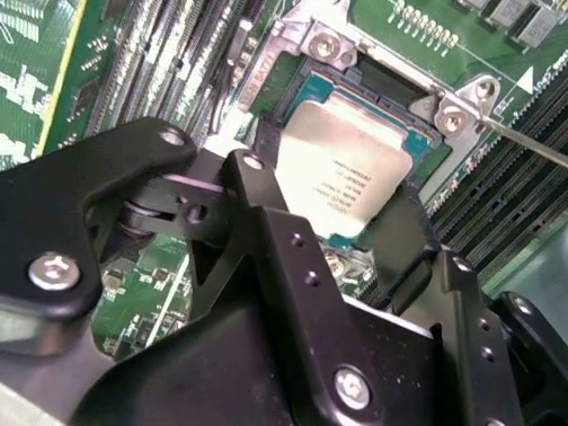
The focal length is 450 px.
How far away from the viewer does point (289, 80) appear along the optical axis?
5.33 inches

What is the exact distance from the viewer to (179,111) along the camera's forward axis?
0.142m

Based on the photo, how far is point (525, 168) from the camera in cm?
14.7

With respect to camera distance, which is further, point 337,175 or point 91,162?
point 337,175

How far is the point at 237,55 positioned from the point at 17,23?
65mm

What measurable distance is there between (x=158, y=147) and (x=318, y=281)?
48mm

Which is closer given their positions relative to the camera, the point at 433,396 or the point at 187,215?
the point at 433,396

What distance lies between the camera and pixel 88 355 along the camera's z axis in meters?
0.066

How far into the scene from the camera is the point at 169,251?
18.0cm

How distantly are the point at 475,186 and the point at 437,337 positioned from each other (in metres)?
0.074

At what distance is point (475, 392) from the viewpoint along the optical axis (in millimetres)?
75

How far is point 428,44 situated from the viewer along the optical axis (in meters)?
0.128

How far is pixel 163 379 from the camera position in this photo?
2.33 inches

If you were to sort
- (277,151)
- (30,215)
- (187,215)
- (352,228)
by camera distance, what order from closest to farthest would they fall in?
(30,215) → (187,215) → (277,151) → (352,228)

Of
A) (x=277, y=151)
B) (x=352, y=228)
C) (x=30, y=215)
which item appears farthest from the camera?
(x=352, y=228)

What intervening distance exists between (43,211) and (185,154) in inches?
1.50

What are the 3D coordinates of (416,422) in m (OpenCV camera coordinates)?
(0.022, 0.034, 0.073)

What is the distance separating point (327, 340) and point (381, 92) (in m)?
0.092

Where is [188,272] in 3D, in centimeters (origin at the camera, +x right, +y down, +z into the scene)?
(-3.9, 2.4, 18.6)

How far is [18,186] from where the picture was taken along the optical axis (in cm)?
7.4

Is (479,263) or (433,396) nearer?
(433,396)

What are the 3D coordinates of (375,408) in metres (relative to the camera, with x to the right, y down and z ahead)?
(0.013, 0.027, 0.062)
